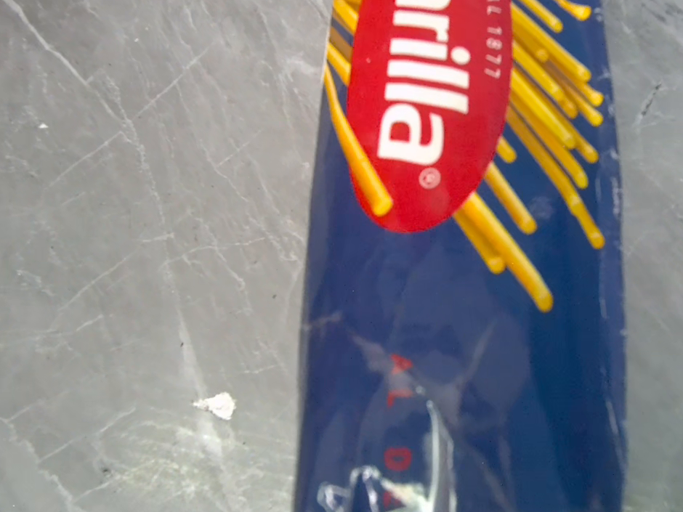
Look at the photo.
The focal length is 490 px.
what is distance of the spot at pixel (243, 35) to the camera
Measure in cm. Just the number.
20

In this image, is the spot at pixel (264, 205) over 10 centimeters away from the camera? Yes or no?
Yes

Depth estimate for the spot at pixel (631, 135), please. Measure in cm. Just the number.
15

